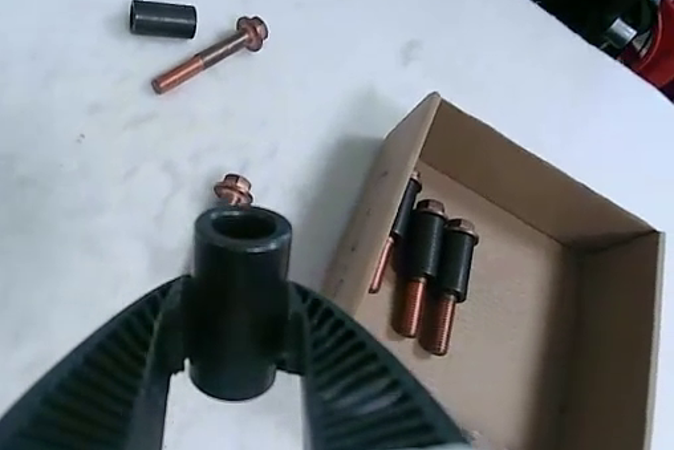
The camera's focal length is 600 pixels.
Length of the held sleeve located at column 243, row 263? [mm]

43 mm

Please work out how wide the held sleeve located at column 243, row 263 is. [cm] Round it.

2 cm

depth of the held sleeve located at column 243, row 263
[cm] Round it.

12 cm

